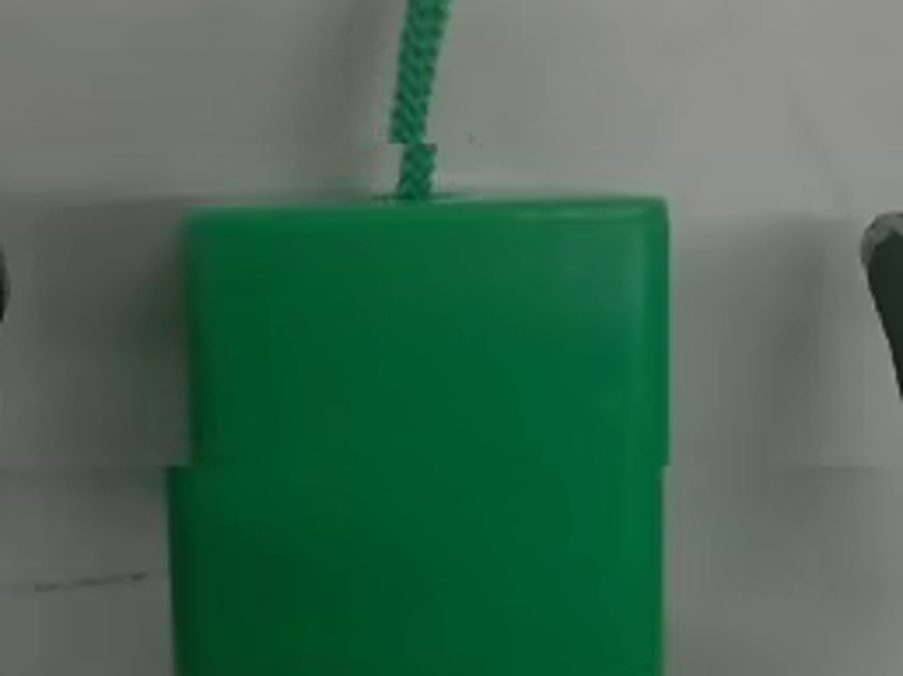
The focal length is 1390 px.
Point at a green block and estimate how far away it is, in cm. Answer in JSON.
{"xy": [418, 446], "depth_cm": 8.9}
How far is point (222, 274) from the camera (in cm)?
8.5
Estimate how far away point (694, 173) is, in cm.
11.8
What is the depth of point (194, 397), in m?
0.089
